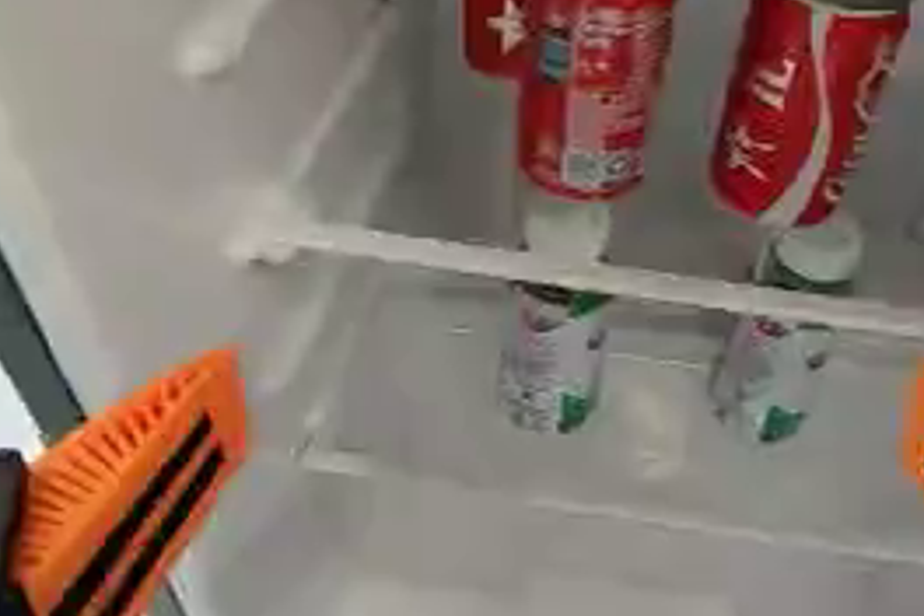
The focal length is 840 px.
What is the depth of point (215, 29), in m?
0.275
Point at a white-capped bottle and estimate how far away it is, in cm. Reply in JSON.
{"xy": [768, 372], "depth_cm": 43.4}
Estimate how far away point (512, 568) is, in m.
0.594
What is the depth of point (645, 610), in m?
0.591
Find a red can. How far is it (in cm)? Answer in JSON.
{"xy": [827, 15], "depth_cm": 29.1}
